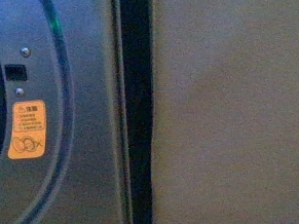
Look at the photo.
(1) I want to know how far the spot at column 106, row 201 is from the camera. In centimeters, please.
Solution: 38.6
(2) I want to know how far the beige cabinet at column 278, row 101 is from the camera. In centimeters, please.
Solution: 34.2
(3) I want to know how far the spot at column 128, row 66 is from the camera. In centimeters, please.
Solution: 35.7
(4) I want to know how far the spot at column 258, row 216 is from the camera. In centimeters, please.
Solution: 40.1
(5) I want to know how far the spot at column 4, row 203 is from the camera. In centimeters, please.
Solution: 40.3
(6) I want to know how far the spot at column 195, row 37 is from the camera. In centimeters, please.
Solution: 33.0
